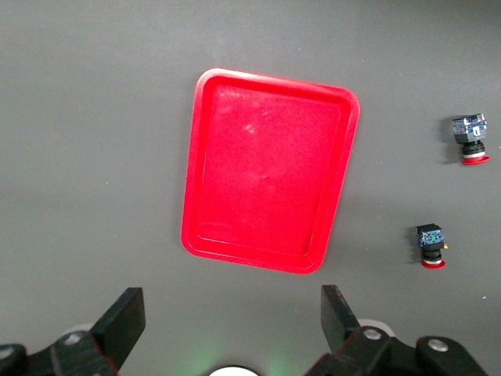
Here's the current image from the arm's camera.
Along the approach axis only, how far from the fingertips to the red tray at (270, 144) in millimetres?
375
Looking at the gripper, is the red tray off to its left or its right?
right
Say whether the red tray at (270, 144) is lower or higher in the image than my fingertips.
higher
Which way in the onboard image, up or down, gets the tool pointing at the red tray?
up
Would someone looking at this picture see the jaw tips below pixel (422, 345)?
no
